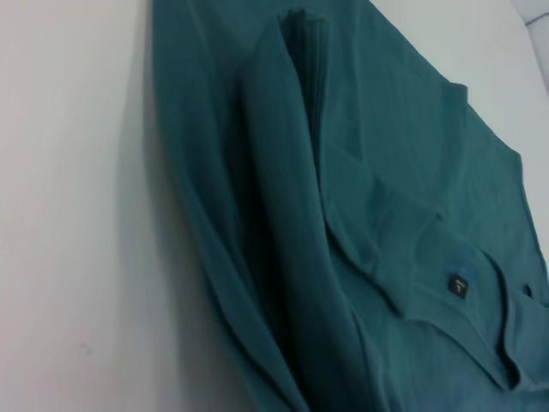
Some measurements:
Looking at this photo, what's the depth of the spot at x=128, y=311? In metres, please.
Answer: Close to 0.185 metres.
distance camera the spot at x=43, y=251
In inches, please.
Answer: The spot at x=43, y=251 sits about 6.7 inches away.
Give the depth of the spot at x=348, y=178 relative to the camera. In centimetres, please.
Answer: Roughly 30.1 centimetres from the viewpoint.
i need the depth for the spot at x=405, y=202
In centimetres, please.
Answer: Somewhere near 32.7 centimetres.
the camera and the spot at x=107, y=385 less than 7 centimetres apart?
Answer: no
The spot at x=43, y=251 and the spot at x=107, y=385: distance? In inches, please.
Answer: It comes to 1.9 inches.
